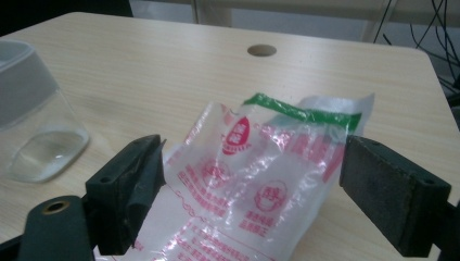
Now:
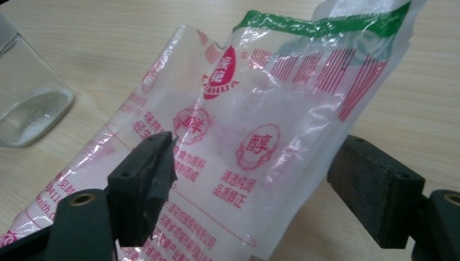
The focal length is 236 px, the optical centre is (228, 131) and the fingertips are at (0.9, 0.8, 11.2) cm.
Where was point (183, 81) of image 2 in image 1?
[209, 139]
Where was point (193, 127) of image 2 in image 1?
[216, 175]
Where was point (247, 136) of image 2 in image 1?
[262, 187]
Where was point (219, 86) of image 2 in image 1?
[236, 146]
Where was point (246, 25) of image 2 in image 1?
[255, 103]
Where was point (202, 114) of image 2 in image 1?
[223, 166]
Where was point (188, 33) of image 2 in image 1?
[214, 106]
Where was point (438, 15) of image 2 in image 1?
[391, 97]
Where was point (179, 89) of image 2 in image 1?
[206, 147]
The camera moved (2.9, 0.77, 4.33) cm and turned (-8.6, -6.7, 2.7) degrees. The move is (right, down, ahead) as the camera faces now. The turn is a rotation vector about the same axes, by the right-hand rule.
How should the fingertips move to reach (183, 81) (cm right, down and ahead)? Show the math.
Same point in image 1: (209, 139)
Lens distortion: small
With the camera's turn undone = (209, 139) rotated by (8.6, 6.7, -2.7) degrees = (236, 104)
Disparity in x = 236 - 183 = 53 px
Pixels from centre = 236 - 228 = 8 px
Depth = (focal length × move right - pixels from centre × move ahead) / disparity = (236 × 2.9 - 8 × 4.33) / 53 = (684.4 - 34.64) / 53 = 649.76 / 53 = 12.3 cm
Right of the camera = (x - centre x) × depth / focal length = (183 - 228) × 12.3 / 236 = -2.3 cm
Down from the camera = (y - centre y) × depth / focal length = (81 - 131) × 12.3 / 236 = -2.6 cm
From the fingertips = (right, down, depth) - fingertips = (-2.3, -2.6, 12.3) - (0.9, 0.8, 11.2) = (-3.2, -3.4, 1.1) cm
Between the fingers? no
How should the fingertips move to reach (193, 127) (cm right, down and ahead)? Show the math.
Same point in image 1: (216, 175)
Lens distortion: small
With the camera's turn undone = (216, 175) rotated by (8.6, 6.7, -2.7) degrees = (245, 139)
Disparity in x = 245 - 193 = 52 px
Pixels from centre = 245 - 228 = 17 px
Depth = (focal length × move right - pixels from centre × move ahead) / disparity = (236 × 2.9 - 17 × 4.33) / 52 = (684.4 - 73.61) / 52 = 610.79 / 52 = 11.7 cm
Right of the camera = (x - centre x) × depth / focal length = (193 - 228) × 11.7 / 236 = -1.7 cm
Down from the camera = (y - centre y) × depth / focal length = (127 - 131) × 11.7 / 236 = -0.2 cm
From the fingertips = (right, down, depth) - fingertips = (-1.7, -0.2, 11.7) - (0.9, 0.8, 11.2) = (-2.6, -1.0, 0.5) cm
Between the fingers? maybe
